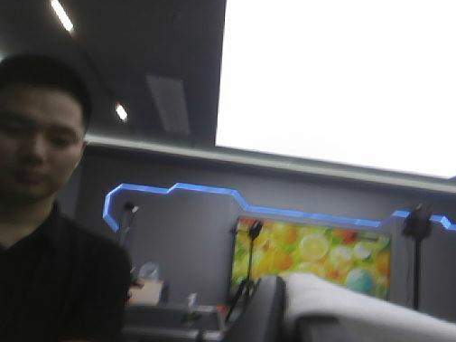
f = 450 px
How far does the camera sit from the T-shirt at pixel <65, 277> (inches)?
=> 29.1 in or so.
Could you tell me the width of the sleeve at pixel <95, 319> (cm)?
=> That'd be about 7.8 cm.
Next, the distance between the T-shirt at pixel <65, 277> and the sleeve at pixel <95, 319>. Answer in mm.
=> It's about 86 mm.
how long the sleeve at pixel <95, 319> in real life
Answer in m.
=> 0.172 m end to end.
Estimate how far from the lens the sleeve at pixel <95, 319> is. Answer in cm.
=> 75.0 cm from the camera.
